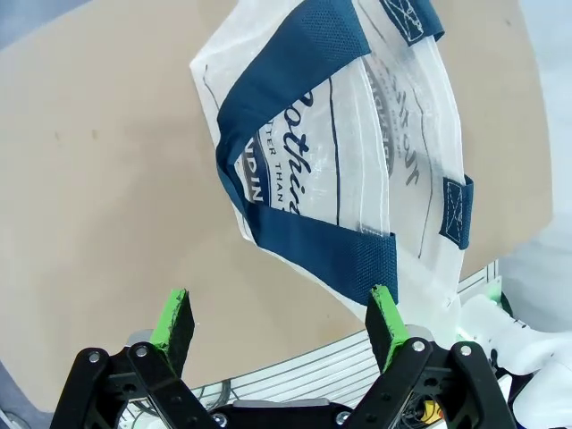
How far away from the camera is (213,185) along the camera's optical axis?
0.408 metres

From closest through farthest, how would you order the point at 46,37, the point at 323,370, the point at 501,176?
the point at 46,37 < the point at 501,176 < the point at 323,370

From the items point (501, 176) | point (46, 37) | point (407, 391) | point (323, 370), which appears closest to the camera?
point (407, 391)

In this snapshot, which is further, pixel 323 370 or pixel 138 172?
pixel 323 370

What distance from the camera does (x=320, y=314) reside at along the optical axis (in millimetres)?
482

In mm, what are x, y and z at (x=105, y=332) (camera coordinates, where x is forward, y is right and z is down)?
(417, -273, 172)

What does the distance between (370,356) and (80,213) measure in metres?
0.667

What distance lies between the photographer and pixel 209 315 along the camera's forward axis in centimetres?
44.5

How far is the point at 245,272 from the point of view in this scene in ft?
1.450

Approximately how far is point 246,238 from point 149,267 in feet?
0.458

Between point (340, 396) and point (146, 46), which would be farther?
point (340, 396)

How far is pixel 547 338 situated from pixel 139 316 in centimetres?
77.6

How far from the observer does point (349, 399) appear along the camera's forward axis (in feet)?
2.371

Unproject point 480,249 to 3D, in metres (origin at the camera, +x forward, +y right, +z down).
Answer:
(0.529, 0.363, 0.058)

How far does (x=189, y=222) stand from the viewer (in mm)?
411

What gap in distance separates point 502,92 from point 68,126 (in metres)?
0.705

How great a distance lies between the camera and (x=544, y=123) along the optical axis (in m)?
0.510

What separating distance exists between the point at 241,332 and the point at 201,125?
300mm

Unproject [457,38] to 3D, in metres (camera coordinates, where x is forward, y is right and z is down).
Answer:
(0.431, 0.287, -0.302)

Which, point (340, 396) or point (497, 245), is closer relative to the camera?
point (497, 245)

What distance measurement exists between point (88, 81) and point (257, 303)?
15.26 inches

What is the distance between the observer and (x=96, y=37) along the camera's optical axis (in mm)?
329

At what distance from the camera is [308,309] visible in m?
0.476
